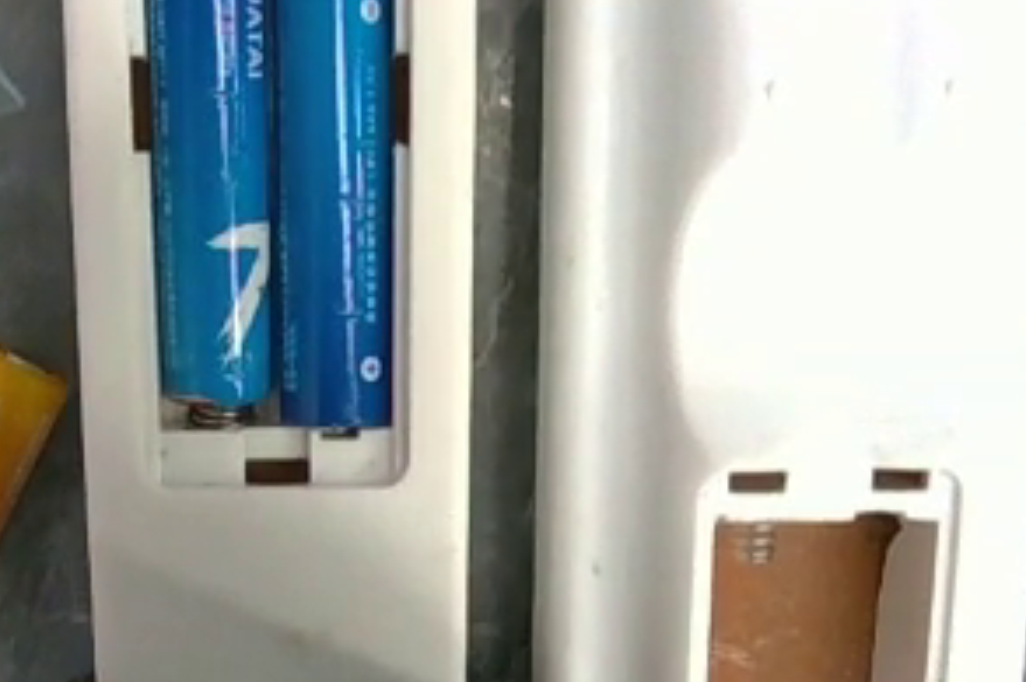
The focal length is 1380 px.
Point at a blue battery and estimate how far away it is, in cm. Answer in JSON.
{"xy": [208, 92], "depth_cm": 11.9}
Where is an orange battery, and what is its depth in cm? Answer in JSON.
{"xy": [5, 400], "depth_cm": 13.5}
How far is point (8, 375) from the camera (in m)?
0.135
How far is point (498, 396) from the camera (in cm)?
14.5
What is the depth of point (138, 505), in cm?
12.6
